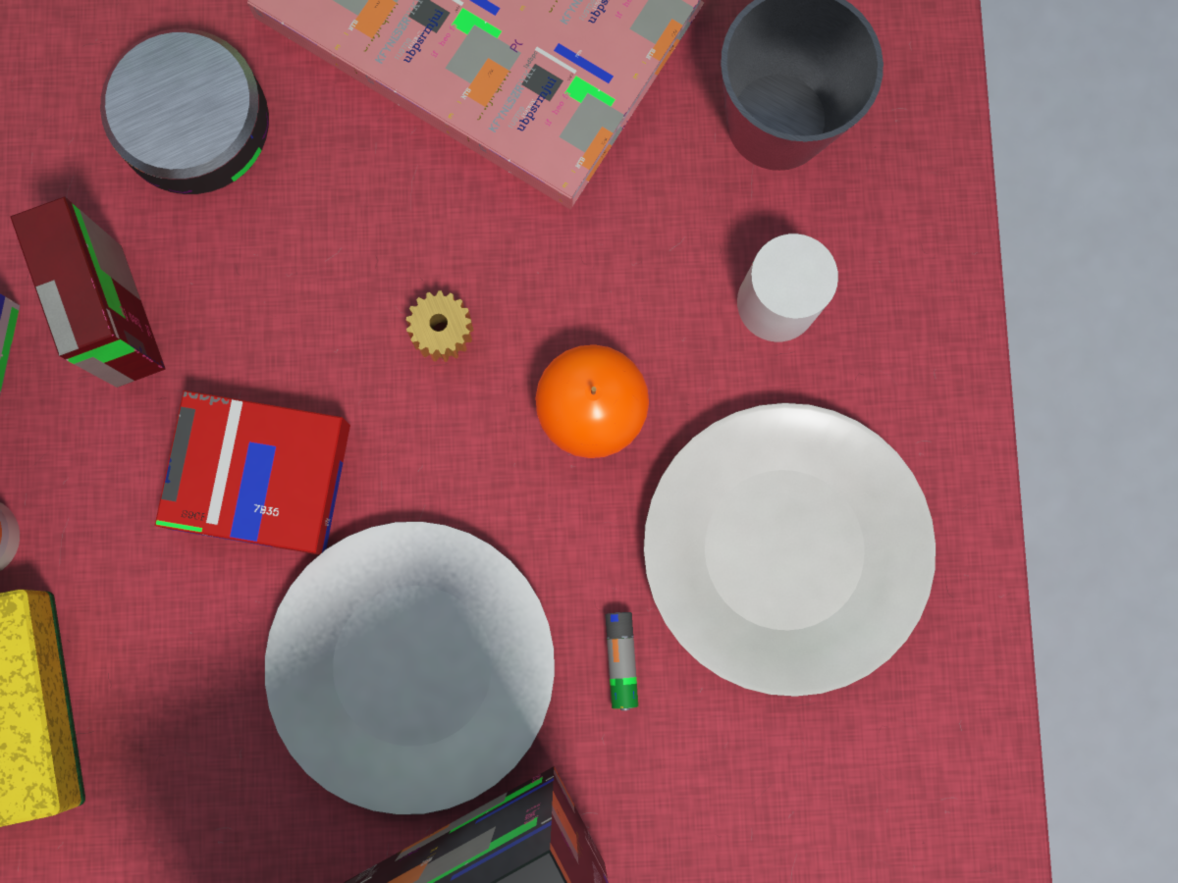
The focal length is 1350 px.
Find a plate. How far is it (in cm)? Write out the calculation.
Location: (789, 549)
Endpoints: (724, 418), (855, 680)
Apparent size = sqrt((855 - 724)**2 + (680 - 418)**2) = 293 px
Real size ~ 15.3 cm
Depth = focal length * real size / apparent size = 1350 * 15.3 / 293 = 70.5 cm
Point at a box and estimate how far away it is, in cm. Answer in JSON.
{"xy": [87, 293], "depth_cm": 65.7}
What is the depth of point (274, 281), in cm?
75.0
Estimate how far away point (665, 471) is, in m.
0.740
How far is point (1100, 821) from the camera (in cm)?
131.3
